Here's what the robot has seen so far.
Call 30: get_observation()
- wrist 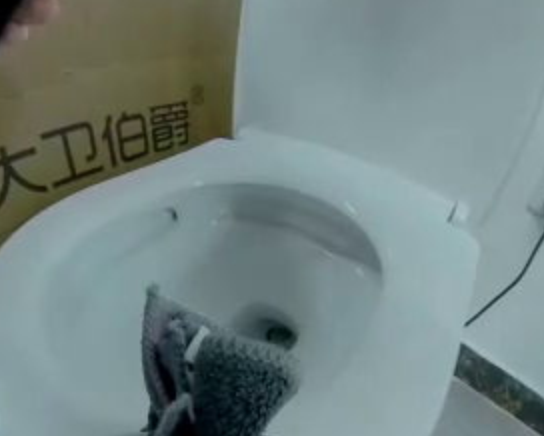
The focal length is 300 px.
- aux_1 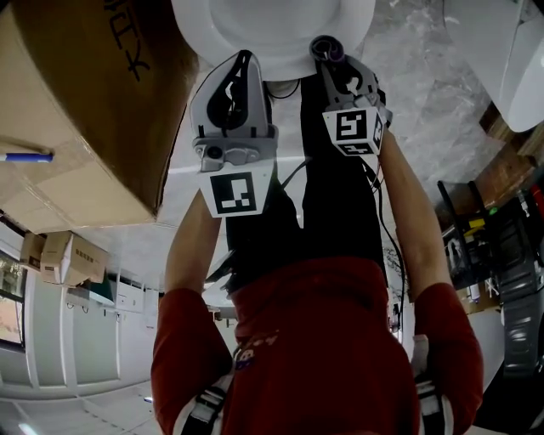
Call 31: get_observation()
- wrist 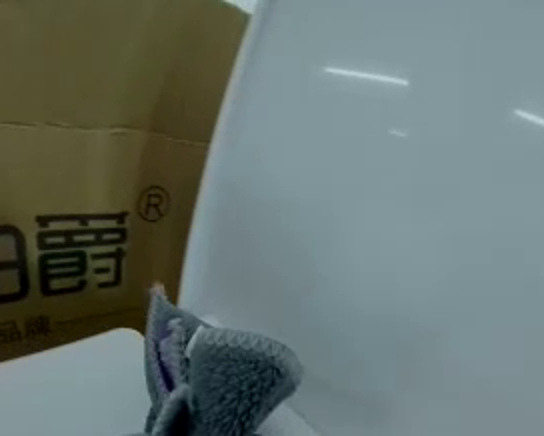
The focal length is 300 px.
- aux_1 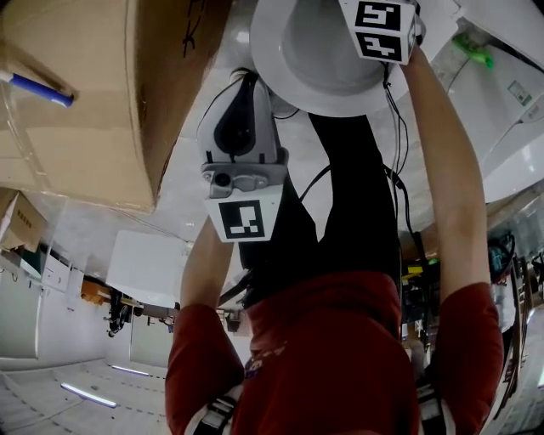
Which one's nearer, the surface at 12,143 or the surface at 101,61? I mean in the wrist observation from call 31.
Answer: the surface at 12,143
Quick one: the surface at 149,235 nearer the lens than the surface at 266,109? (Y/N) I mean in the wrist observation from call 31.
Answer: N
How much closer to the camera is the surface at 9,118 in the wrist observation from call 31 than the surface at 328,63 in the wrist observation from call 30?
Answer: 211 millimetres
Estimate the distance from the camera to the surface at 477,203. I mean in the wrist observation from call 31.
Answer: 96 millimetres
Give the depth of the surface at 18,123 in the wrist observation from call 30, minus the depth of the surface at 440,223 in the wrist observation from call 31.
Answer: 177 millimetres
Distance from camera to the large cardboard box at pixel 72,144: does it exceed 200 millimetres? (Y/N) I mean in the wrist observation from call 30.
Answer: Y
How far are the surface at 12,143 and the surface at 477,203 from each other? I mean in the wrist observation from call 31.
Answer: 251 millimetres
